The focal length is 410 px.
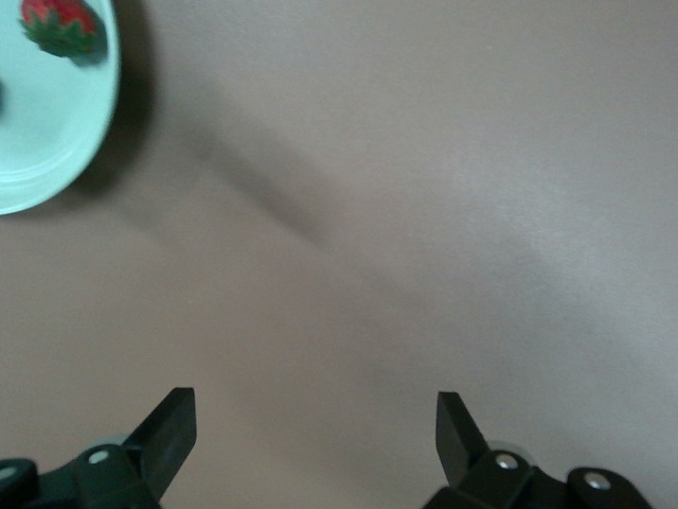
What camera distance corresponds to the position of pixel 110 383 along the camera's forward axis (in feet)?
1.022

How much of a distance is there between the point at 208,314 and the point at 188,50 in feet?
0.552

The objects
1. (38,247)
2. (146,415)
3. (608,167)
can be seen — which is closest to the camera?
(608,167)

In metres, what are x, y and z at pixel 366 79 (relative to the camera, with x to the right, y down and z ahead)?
(0.014, -0.104, 0.237)

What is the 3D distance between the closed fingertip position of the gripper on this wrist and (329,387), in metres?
0.151

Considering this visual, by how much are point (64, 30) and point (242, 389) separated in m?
0.248

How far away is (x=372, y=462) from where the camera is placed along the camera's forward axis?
33.7 centimetres

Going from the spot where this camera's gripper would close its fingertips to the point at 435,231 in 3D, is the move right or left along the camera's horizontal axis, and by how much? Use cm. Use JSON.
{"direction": "right", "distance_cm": 7.1}

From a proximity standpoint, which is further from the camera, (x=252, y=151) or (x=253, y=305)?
(x=253, y=305)

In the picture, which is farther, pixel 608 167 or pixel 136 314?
pixel 136 314

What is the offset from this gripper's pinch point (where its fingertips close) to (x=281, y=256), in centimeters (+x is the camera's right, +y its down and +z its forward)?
(-3.0, -6.4, 11.0)

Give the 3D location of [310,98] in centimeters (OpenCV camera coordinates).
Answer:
(-1.8, -9.4, 24.0)

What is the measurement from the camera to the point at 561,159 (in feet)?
0.821

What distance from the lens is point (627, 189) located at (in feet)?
0.839

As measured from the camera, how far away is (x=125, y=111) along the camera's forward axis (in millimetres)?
243

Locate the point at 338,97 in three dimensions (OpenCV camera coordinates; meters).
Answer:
(-0.002, -0.095, 0.240)

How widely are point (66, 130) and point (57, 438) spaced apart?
0.815 feet

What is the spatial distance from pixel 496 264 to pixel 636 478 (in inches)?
9.33

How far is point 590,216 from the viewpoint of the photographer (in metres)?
0.262

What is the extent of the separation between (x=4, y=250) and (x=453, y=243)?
301 millimetres

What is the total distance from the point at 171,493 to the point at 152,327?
0.164m

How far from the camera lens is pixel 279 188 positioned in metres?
0.259

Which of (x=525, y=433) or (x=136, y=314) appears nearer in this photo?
(x=136, y=314)

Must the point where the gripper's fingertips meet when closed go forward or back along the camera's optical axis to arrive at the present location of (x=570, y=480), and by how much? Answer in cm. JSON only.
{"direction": "back", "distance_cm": 6.7}

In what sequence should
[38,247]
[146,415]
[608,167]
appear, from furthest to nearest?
[146,415] > [38,247] > [608,167]

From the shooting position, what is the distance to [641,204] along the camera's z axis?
0.259 metres

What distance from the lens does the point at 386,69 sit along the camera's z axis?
9.24 inches
